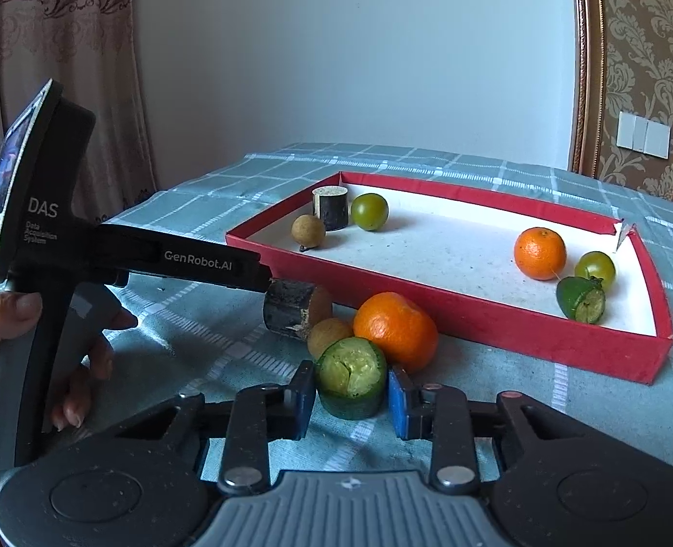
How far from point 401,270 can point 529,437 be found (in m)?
0.207

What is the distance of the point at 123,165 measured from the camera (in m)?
0.961

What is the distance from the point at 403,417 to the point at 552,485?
52mm

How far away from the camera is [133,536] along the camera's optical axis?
3.6 centimetres

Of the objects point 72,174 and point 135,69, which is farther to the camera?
point 135,69

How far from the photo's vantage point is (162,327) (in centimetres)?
22.6

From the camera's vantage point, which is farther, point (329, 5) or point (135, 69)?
point (135, 69)

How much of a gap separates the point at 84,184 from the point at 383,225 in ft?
3.087

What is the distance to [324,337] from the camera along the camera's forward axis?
18.0 centimetres

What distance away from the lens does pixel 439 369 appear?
182 mm

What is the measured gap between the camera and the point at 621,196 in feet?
1.426

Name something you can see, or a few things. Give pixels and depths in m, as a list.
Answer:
- orange (395, 331): 0.162 m
- red tray (451, 312): 0.193 m
- cut green fruit (352, 377): 0.131 m

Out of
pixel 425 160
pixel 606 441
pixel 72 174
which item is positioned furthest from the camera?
pixel 425 160

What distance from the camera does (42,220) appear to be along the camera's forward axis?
11.6 centimetres

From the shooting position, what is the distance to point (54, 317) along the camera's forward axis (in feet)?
0.424

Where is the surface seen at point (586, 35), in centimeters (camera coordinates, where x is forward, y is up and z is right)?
(52.3, 53.2, 53.9)

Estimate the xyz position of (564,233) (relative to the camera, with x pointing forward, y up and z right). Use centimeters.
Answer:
(29.4, 4.0, 21.5)

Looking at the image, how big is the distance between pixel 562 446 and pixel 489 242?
0.871ft
